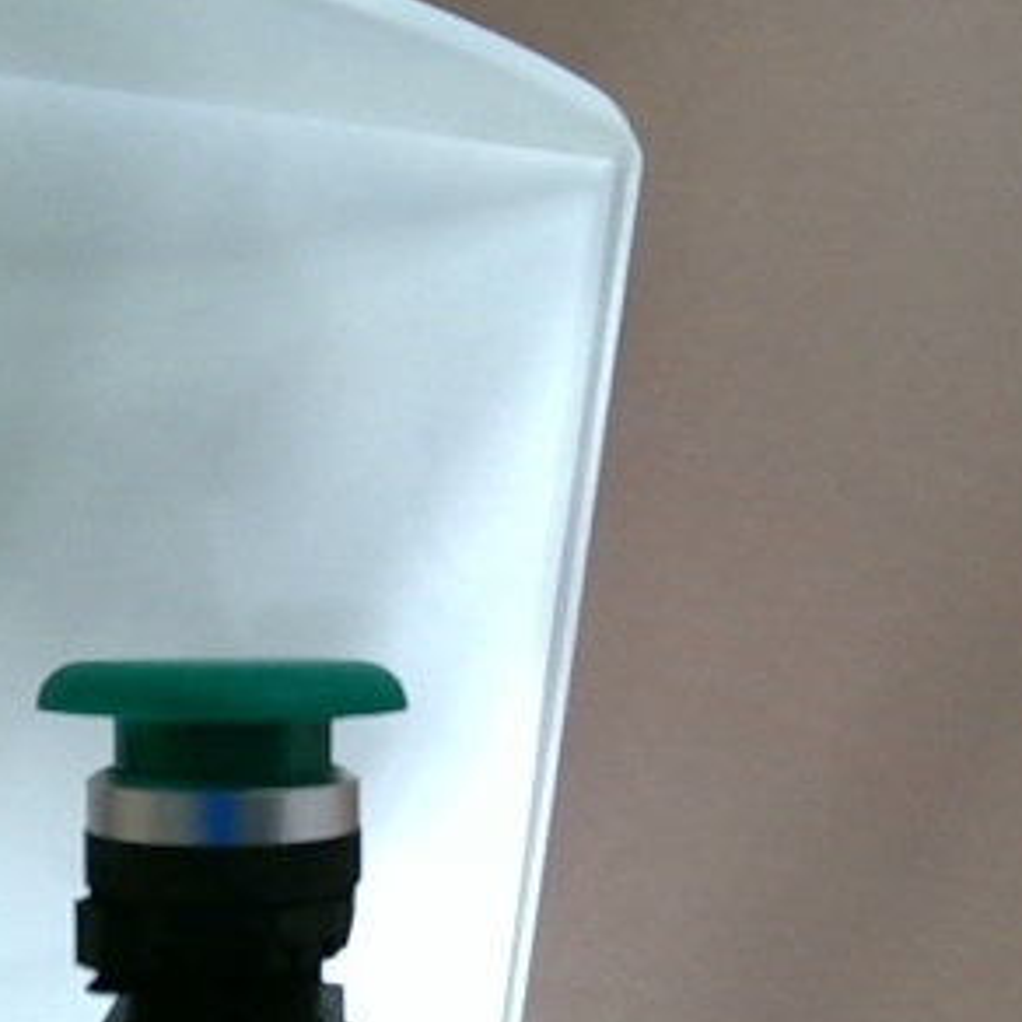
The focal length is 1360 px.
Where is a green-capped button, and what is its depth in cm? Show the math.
Position in the image: (197, 722)
Edge pixels: (222, 663), (222, 785)
Apparent span = 785 - 663 = 122 px
Physical span: about 1.2 cm
Depth = focal length * physical span / apparent span = 1360 * 1.2 / 122 = 13.4 cm
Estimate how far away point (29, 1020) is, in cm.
26.5
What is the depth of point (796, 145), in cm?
33.2
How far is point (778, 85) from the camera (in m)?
0.331
